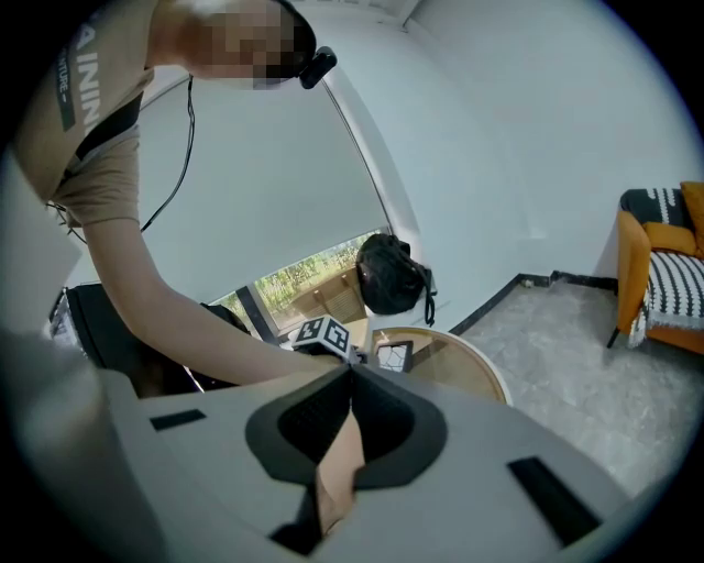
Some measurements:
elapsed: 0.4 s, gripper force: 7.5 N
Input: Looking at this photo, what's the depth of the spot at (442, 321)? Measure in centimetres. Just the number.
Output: 84.9
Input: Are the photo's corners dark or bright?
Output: The corners are dark, outside the round fisheye view.
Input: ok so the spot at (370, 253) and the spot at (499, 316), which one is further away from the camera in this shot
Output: spot at (499, 316)
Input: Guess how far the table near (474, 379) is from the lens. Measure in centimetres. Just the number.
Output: 26.7
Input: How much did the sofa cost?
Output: I can't tell the sofa's price from a photo.
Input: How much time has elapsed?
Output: 0.4 s
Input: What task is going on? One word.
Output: Grasping
